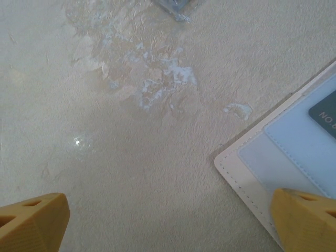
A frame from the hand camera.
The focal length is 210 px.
How far must you still advance to be level with the dark credit card @ (324, 114)?
22 millimeters in the pointing direction.
Move the jaws to point at the dark credit card @ (324, 114): how far each way?
76 millimeters right and 33 millimeters up should do it.
